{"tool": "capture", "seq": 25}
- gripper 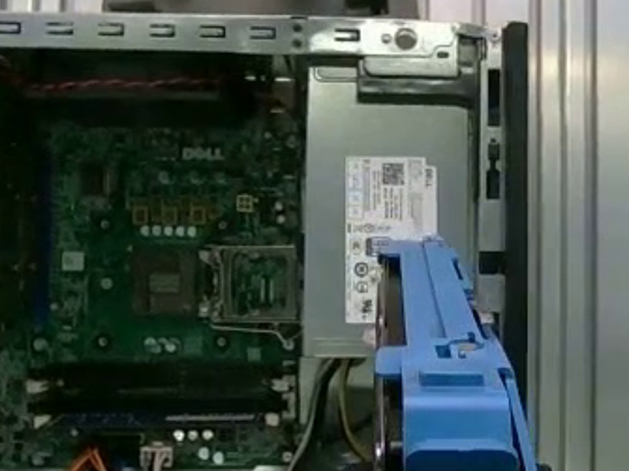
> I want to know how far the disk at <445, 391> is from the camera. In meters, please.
Looking through the camera, the disk at <445, 391> is about 0.120 meters away.
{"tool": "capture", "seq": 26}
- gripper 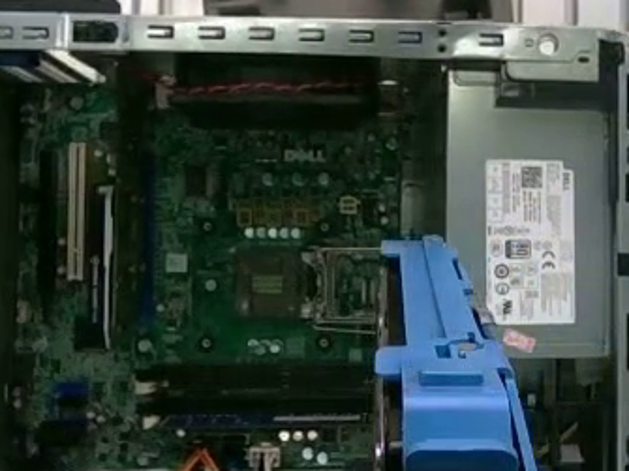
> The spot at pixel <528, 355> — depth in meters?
Along the camera's viewing axis, the spot at pixel <528, 355> is 0.343 meters out.
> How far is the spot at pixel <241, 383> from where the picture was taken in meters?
Seen from the camera, the spot at pixel <241, 383> lies at a depth of 0.481 meters.
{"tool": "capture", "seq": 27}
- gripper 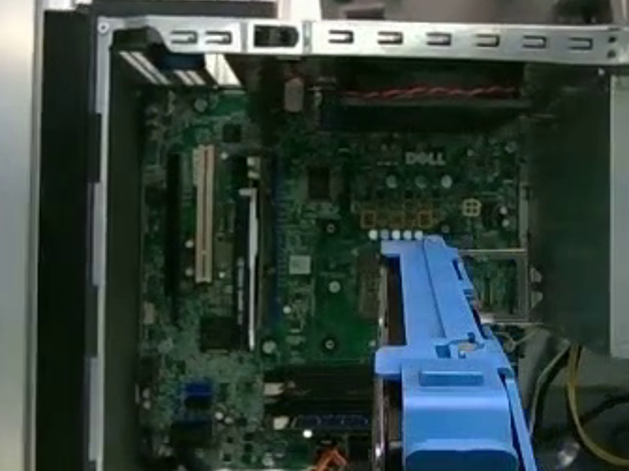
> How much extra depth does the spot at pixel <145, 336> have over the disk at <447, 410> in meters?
Subtracting the depth of the disk at <447, 410> from that of the spot at pixel <145, 336> gives 0.371 meters.
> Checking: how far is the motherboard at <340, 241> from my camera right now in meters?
The motherboard at <340, 241> has a depth from the camera of 0.485 meters.
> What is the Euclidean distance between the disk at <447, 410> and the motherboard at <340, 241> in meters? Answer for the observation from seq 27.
As the crow flies, the disk at <447, 410> to the motherboard at <340, 241> is 0.368 meters.
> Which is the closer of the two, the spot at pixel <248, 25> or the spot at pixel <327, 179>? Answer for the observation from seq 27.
Of the spot at pixel <248, 25> and the spot at pixel <327, 179>, the shallower in depth is the spot at pixel <248, 25>.
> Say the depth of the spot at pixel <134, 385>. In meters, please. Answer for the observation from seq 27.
The camera is separated from the spot at pixel <134, 385> by 0.456 meters.
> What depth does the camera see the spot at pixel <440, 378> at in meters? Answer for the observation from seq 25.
The spot at pixel <440, 378> lies at roughly 0.123 meters from the camera.
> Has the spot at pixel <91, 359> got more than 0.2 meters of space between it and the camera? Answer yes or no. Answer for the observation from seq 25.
yes
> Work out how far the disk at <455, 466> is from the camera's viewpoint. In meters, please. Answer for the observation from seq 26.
The estimated depth of the disk at <455, 466> from the camera is 0.113 meters.
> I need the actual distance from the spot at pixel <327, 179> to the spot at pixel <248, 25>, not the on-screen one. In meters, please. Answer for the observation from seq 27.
The distance separating the spot at pixel <327, 179> and the spot at pixel <248, 25> is roughly 0.168 meters.
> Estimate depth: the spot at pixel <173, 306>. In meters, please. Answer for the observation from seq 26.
The spot at pixel <173, 306> appears at a camera distance of 0.490 meters.
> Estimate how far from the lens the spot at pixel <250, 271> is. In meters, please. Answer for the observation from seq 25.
Measured from the camera, the spot at pixel <250, 271> is 0.488 meters away.
